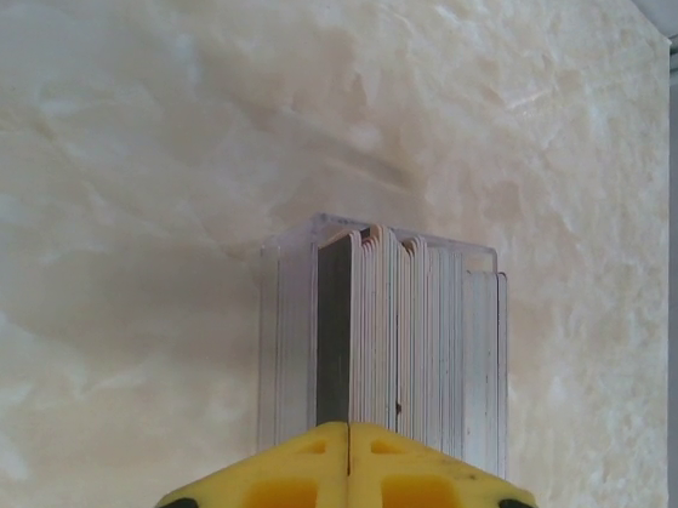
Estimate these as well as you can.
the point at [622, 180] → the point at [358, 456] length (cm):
38
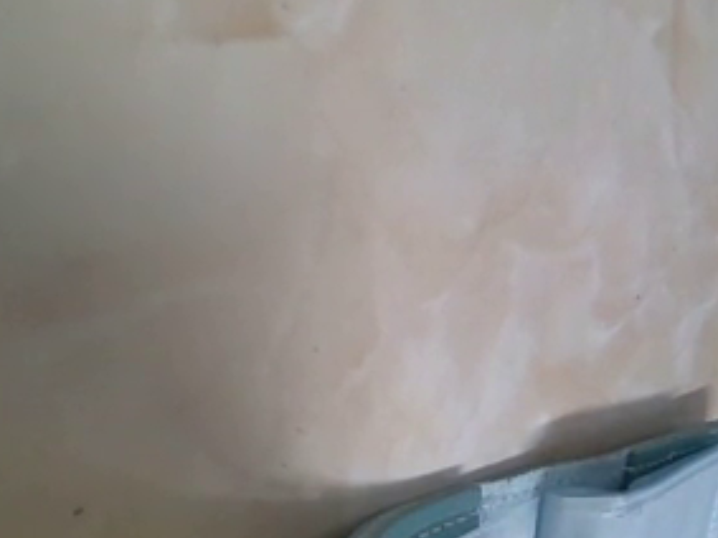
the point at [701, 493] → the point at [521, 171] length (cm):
8
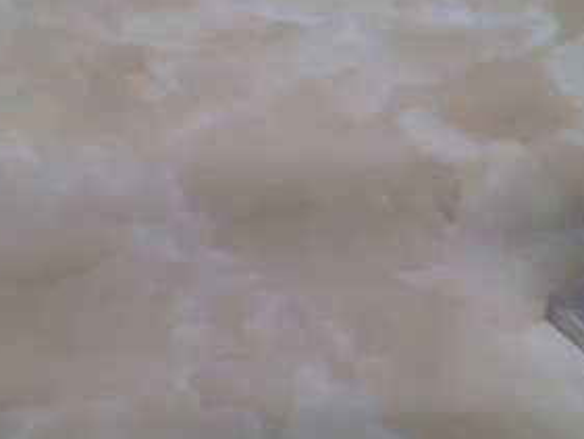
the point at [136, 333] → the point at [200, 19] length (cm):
12
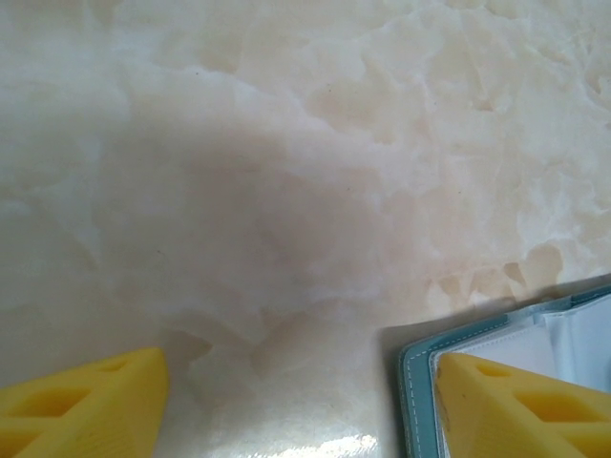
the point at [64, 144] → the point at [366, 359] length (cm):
11
